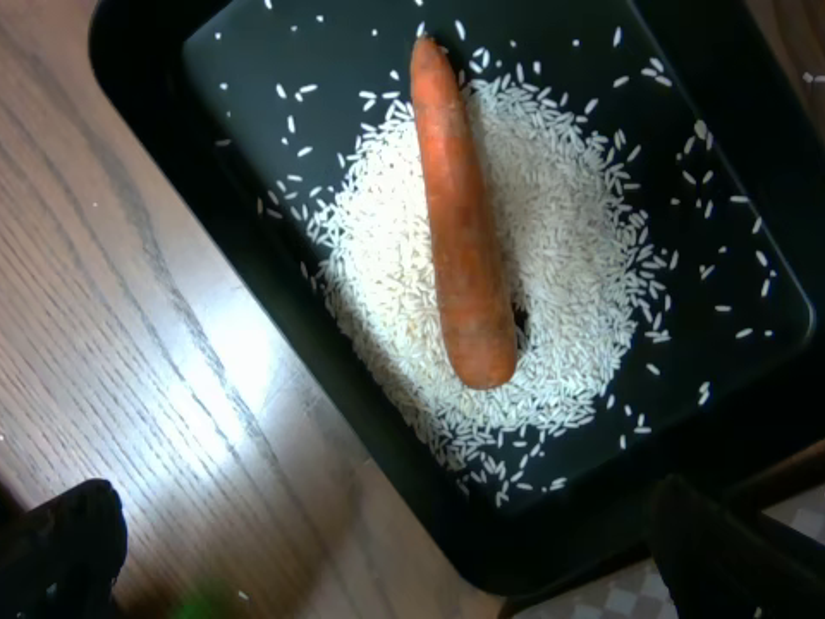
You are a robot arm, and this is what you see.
Verify: width of the carrot > 4 cm?
nope

I need the length of the carrot.
13.1 cm

How far is the carrot from me, looking through this camera?
21.0 cm

